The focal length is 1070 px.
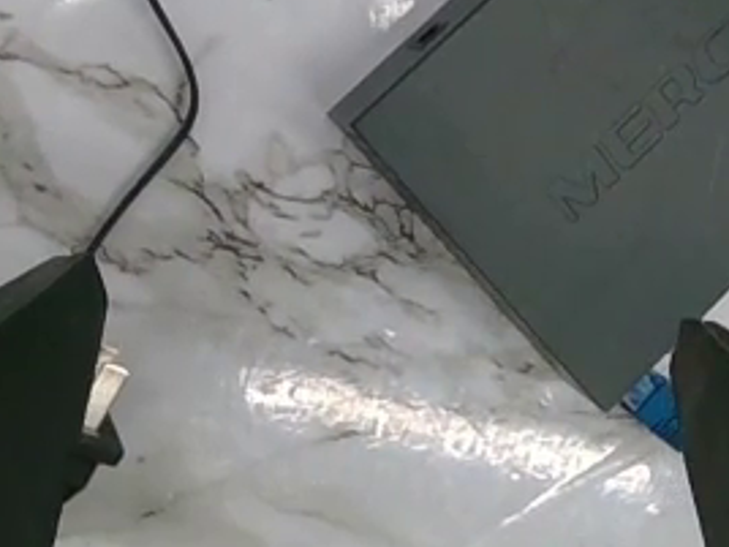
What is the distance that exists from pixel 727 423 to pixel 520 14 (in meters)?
0.14

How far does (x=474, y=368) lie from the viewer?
11.09 inches

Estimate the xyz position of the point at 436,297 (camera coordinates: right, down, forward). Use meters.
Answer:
(0.019, 0.006, 0.274)

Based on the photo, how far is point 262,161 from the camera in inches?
10.02

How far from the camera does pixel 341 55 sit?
0.25 metres

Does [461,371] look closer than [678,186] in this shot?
No

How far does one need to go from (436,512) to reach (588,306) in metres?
0.07

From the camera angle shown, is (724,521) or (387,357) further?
(387,357)

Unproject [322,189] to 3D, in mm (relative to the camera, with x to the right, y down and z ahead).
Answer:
(-10, -21, 260)

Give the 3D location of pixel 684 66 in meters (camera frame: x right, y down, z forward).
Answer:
(0.077, -0.049, 0.249)

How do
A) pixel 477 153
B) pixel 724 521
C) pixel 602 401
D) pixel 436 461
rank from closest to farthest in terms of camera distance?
pixel 724 521 → pixel 477 153 → pixel 602 401 → pixel 436 461

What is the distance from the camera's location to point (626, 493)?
0.30m

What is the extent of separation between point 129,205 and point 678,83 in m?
0.13

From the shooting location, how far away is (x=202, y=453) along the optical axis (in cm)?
26.8

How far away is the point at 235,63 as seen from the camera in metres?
0.25

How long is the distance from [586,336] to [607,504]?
0.223 feet

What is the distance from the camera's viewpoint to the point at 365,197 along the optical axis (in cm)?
26.3

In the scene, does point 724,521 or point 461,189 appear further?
point 461,189

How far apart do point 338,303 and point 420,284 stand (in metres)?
0.02

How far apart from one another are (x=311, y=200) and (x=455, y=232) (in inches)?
1.50

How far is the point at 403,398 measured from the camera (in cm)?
27.8

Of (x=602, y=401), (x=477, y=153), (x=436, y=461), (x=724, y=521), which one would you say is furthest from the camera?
(x=436, y=461)

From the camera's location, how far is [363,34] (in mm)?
253
